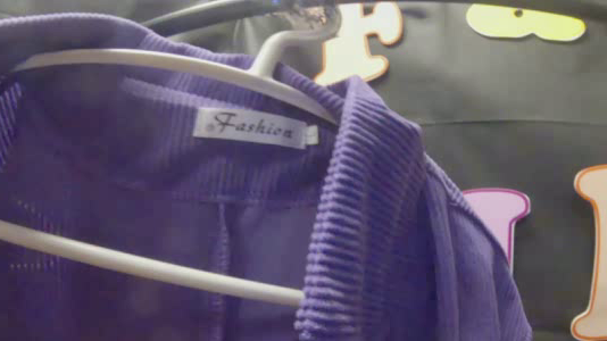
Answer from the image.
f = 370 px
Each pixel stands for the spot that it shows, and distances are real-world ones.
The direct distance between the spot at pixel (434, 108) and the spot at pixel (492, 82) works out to 12.4 cm.
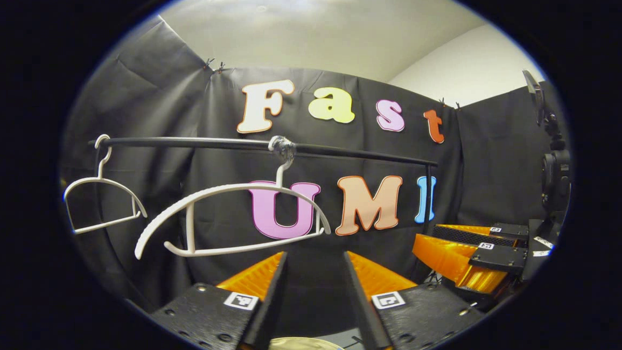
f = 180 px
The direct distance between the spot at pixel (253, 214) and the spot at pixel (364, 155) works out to 47.0 cm.
